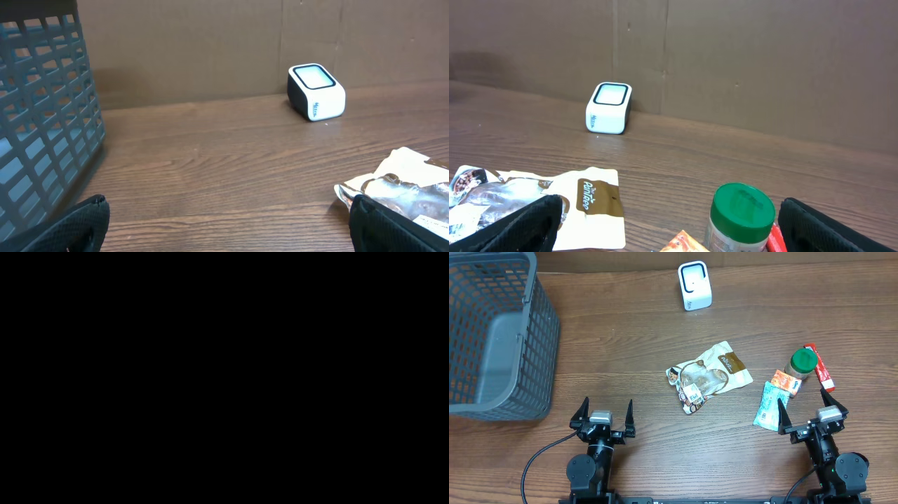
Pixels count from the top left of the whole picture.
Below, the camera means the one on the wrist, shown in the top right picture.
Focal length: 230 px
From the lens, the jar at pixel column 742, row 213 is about 23.6 cm away.
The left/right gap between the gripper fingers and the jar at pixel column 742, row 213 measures 7.3 cm right.
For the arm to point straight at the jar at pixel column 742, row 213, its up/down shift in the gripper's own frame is 11.1 cm down.
